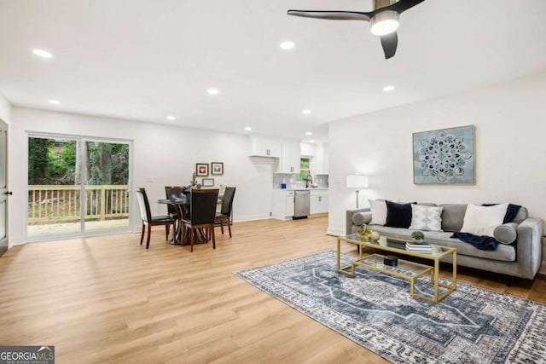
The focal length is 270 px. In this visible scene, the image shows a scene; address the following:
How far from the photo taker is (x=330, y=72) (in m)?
3.20

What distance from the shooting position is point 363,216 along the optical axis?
4266 mm

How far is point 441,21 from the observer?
217cm

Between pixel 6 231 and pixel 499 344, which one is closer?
pixel 499 344

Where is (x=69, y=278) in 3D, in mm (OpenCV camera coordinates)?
(-2334, 1106, 3090)

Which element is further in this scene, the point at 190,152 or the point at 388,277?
the point at 190,152

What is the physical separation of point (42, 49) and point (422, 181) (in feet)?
16.6

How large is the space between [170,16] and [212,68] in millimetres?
998

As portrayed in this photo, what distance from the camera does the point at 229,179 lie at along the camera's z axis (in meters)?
7.19

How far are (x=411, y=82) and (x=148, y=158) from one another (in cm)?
523

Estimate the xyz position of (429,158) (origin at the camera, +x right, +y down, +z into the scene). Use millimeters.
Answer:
(2431, -371, 4184)

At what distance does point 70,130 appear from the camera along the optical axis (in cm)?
516

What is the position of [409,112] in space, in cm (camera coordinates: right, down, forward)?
(227, -114, 446)

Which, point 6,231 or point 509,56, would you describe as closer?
point 509,56

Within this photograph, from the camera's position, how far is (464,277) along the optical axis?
3164 mm

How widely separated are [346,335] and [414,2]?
223 cm

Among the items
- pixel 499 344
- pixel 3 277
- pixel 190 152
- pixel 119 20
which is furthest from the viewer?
pixel 190 152

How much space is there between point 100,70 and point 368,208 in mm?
4389

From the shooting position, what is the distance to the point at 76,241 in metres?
4.91

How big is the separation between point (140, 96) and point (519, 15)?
4.43 meters

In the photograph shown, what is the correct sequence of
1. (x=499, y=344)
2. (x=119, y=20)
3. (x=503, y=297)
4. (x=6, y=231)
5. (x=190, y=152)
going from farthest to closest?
(x=190, y=152) > (x=6, y=231) > (x=503, y=297) > (x=119, y=20) > (x=499, y=344)

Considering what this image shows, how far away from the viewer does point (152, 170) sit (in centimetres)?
599

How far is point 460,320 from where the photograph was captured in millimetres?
2141
